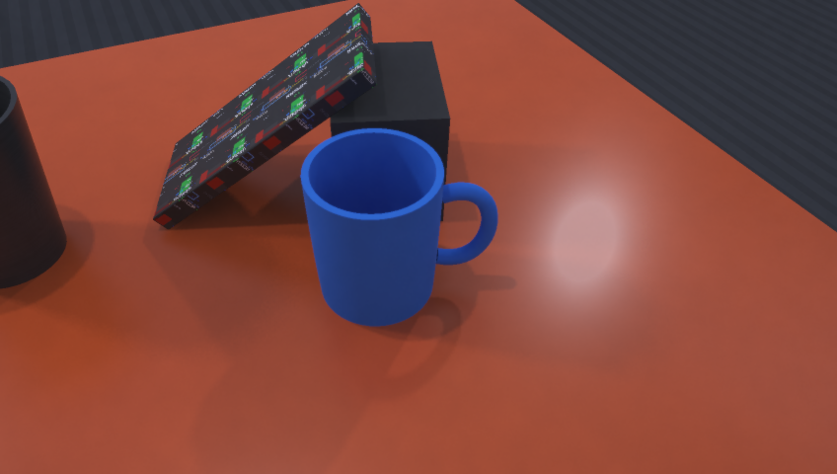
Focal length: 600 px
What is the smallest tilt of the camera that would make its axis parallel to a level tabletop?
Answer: 46 deg
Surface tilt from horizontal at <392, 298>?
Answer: 88 deg
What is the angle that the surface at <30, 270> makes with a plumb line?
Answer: 7 deg
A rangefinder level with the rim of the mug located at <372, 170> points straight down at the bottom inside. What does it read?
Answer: 8.8 cm
